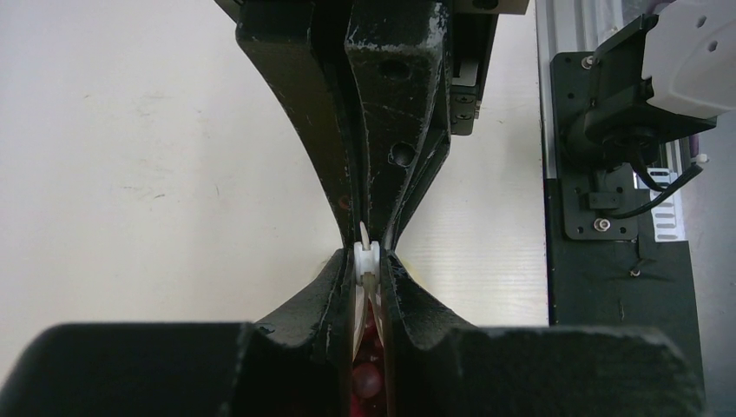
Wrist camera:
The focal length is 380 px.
Say the depth of pixel [578, 148]. Report lengths in centimetres. Digits only. -> 34.9
From the camera, how far is pixel [680, 193]? Report lengths in centimetres. Digits only. -> 36.6
I'd like the distance from the camera to pixel [199, 272]. Report lengths in centimetres. Digits only. -> 39.4
What is the true 3D distance from pixel [465, 196] to pixel [578, 148]? Report lengths in centimetres. Digits only. -> 11.2
